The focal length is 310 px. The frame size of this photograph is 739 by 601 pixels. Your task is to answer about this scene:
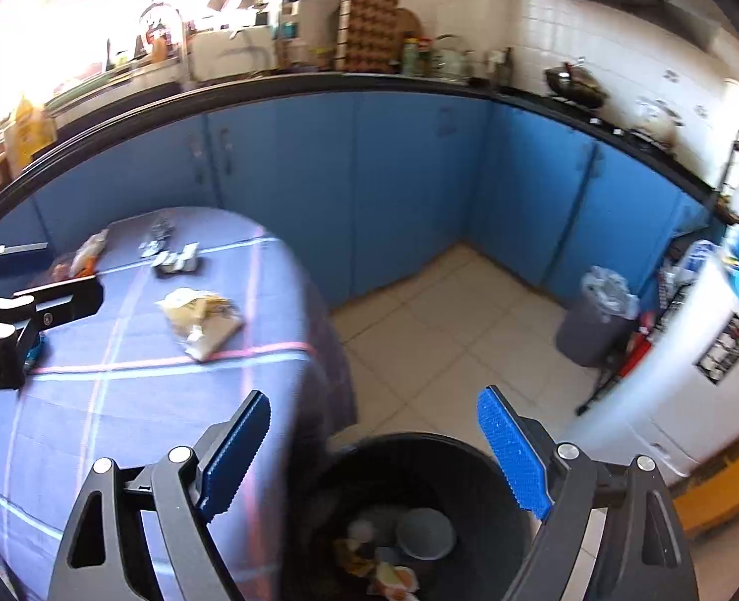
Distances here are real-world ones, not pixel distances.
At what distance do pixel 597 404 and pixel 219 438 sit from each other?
3.086ft

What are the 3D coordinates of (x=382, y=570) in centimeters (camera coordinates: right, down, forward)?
(1.7, 36.9, 29.5)

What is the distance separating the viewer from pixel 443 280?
1.285 meters

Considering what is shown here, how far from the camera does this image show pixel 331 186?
762 millimetres

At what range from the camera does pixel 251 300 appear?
27.7 cm

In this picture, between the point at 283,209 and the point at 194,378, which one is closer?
the point at 194,378

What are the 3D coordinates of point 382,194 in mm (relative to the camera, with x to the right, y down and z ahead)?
(39, -328, 902)

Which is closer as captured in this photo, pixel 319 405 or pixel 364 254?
pixel 319 405

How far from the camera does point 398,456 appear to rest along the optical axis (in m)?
0.285

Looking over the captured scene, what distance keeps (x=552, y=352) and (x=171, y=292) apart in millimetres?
1201

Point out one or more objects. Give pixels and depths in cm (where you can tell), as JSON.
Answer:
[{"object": "black trash bin", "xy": [473, 455], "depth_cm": 24.1}, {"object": "tiled floor", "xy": [448, 329], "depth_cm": 108.7}, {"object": "white plate", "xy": [426, 535], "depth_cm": 33.1}, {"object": "white appliance", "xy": [710, 368]}, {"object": "bag", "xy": [606, 288], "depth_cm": 82.5}]

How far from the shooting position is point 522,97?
3.926 feet

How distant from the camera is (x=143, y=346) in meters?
0.229

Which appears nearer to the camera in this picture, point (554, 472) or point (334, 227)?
point (554, 472)

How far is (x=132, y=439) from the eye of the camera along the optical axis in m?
0.164

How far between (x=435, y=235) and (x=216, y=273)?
1067 mm

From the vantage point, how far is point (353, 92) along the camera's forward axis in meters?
0.623

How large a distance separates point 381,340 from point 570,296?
859 millimetres
